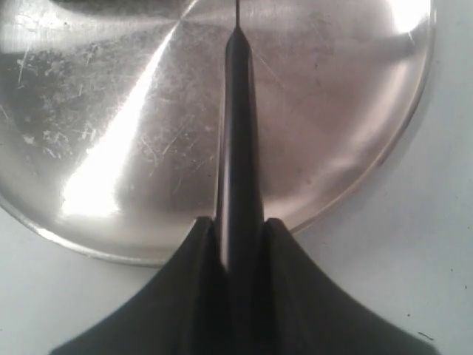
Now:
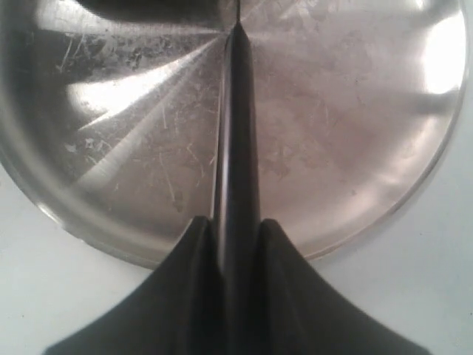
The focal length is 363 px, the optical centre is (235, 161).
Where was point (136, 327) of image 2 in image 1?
on the gripper
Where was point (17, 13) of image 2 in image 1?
out of view
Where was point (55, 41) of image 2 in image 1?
out of view
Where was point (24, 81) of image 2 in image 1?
out of view
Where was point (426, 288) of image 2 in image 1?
[384, 252]
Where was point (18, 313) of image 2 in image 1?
out of view
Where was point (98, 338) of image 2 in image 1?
on the gripper
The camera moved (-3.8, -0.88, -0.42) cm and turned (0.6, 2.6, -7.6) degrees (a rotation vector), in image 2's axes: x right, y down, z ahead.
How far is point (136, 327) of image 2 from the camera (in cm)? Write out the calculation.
Same point in image 1: it moves with the camera, so can't triangulate
Depth ≈ 6.3 cm
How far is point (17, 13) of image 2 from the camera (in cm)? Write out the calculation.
Same point in image 1: out of view, so can't triangulate
Depth ≈ 19.3 cm
